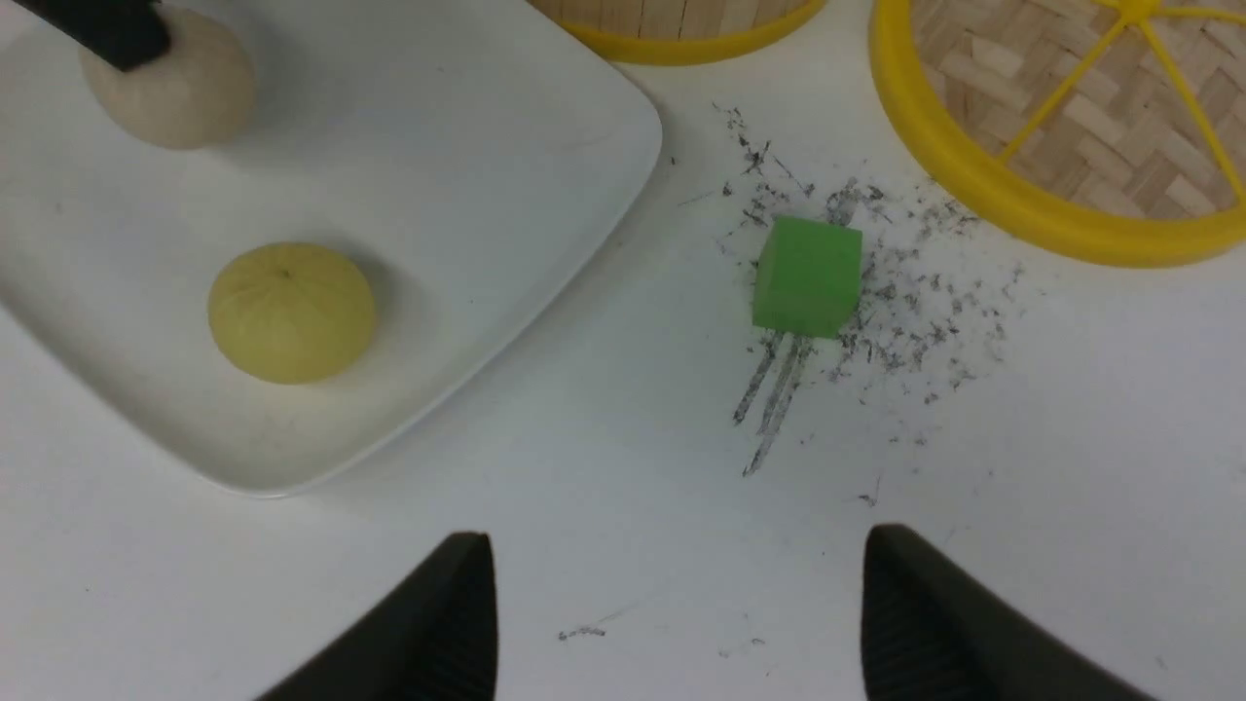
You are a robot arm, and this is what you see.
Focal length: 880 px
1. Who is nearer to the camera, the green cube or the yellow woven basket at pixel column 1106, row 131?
The green cube.
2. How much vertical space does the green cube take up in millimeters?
About 35 mm.
